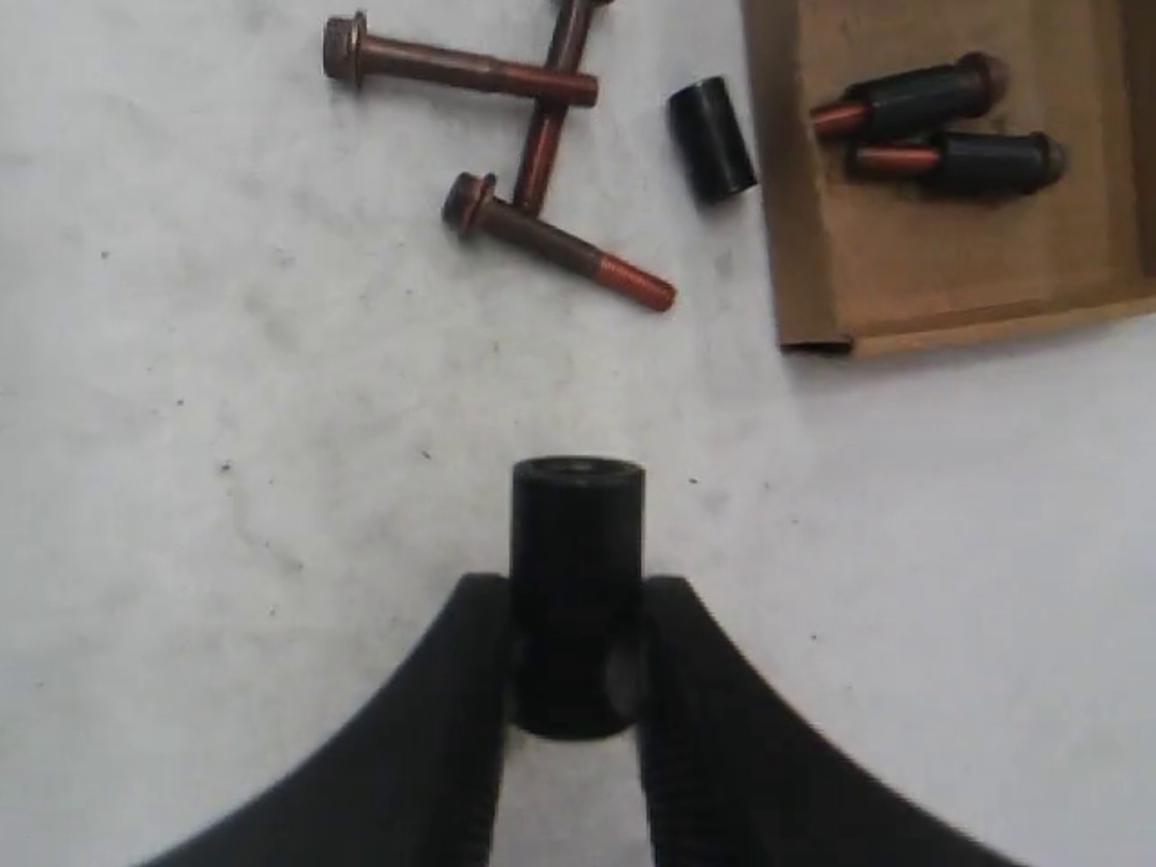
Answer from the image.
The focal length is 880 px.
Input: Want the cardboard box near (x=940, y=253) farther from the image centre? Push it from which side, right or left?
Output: Left
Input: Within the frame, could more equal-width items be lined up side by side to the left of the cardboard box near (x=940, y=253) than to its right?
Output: Yes
